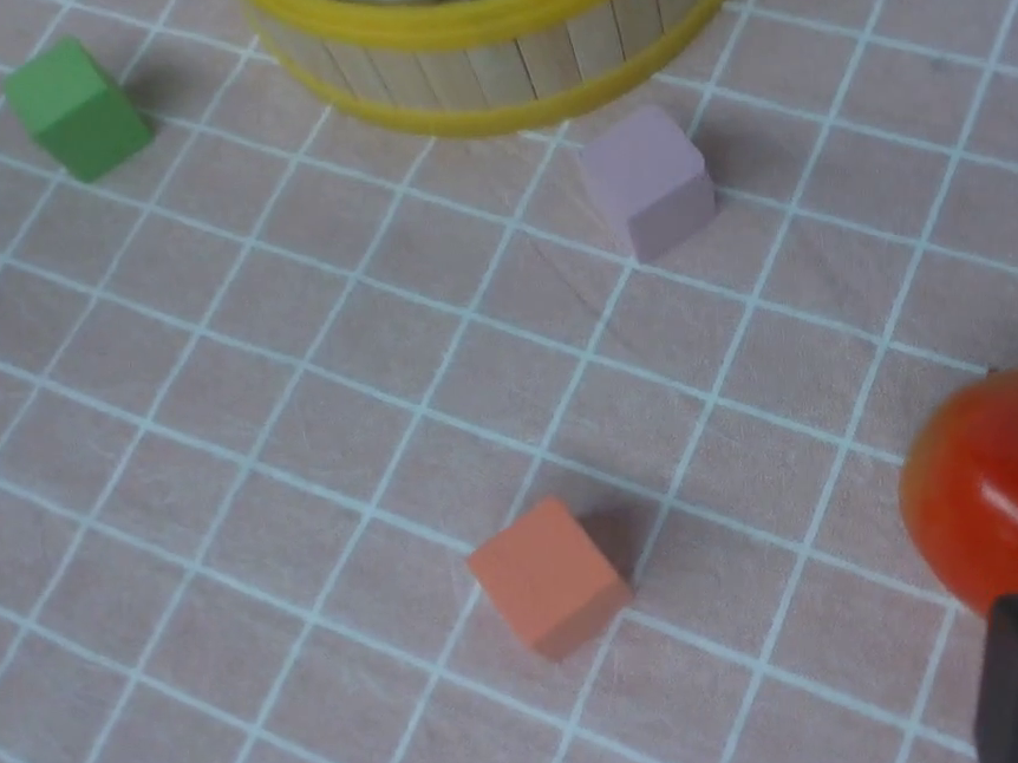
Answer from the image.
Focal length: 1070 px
How much is the distance from the steamer basket at pixel (493, 63) to the pink block at pixel (650, 187)? A rough figure will do. Answer: about 8 cm
Is the breadth of the pink block smaller than 2 cm? Answer yes or no. Answer: no
